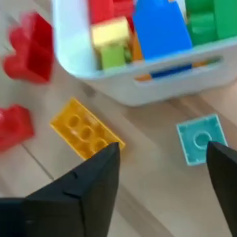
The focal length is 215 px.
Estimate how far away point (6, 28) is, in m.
0.25
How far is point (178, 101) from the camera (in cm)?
19.3
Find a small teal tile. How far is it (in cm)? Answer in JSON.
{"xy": [201, 139], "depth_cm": 16.3}
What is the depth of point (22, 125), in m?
0.20
